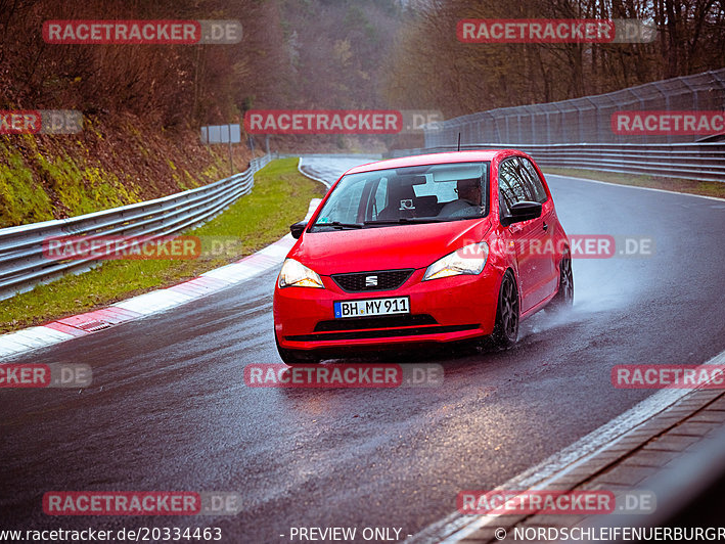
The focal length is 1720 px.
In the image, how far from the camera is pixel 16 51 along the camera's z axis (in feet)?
137

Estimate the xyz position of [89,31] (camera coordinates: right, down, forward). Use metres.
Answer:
(-7.54, -6.65, 47.49)

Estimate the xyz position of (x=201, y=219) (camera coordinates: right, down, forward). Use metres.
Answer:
(-4.36, -1.43, 46.77)

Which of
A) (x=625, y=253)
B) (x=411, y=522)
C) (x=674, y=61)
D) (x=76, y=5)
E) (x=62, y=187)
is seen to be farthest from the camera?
(x=674, y=61)

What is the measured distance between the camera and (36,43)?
141ft

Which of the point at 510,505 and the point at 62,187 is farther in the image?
the point at 62,187

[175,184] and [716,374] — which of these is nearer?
[716,374]

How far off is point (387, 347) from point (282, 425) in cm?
238

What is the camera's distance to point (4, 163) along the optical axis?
3396 cm

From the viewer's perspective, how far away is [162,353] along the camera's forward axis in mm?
16544

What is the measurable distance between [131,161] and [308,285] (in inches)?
1603

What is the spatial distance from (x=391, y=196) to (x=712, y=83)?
35820mm

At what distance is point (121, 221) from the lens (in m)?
32.2

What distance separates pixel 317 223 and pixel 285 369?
178 centimetres

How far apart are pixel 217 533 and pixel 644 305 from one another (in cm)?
1005

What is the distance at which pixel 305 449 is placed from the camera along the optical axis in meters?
9.35

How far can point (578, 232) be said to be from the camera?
31.0 metres

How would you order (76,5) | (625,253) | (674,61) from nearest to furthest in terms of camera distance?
1. (625,253)
2. (76,5)
3. (674,61)

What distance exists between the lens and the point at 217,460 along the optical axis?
9.21 m

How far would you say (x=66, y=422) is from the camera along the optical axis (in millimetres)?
11598

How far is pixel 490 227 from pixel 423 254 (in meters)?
1.13

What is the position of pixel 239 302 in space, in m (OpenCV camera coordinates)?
(-1.63, 0.40, 22.81)

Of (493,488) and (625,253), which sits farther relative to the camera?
(625,253)
